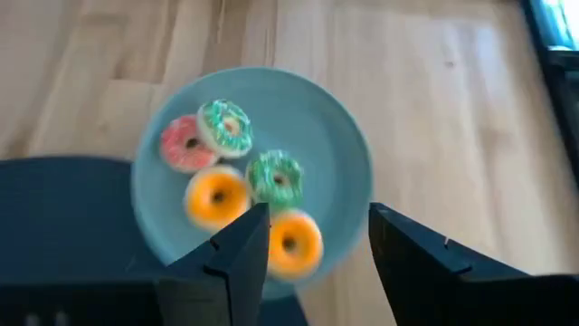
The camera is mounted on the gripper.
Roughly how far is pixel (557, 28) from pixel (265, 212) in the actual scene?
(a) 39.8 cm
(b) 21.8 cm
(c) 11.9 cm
(a)
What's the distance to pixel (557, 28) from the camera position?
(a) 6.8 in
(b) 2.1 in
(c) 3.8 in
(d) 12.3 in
(d)
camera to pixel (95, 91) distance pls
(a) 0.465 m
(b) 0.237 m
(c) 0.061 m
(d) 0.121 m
(b)
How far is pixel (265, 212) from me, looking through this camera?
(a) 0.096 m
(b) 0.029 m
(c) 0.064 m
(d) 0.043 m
(a)
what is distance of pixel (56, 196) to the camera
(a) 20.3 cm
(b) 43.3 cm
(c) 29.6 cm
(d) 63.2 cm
(a)
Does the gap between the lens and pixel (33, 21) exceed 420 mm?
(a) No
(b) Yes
(a)
